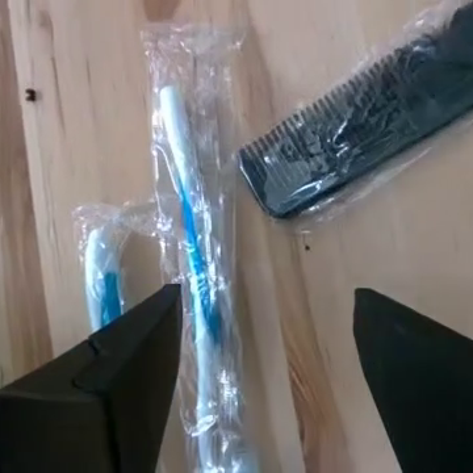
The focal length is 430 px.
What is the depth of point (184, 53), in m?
0.17
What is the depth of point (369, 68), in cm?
15.2
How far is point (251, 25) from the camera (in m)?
0.17
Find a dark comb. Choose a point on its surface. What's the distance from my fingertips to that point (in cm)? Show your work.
Where the fingertips would meet: pixel (268, 316), depth ~ 11.0 cm
Dark comb: pixel (397, 79), depth ~ 14.7 cm
Forward = object depth - fingertip depth = 14.7 - 11.0 = 3.7 cm
Right of the fingertips ~ 4.8 cm
Down from the fingertips ~ -7.5 cm
Distance = sqrt(forward**2 + right**2 + down**2) = sqrt(3.7**2 + 4.8**2 + (-7.5)**2) = 9.6 cm
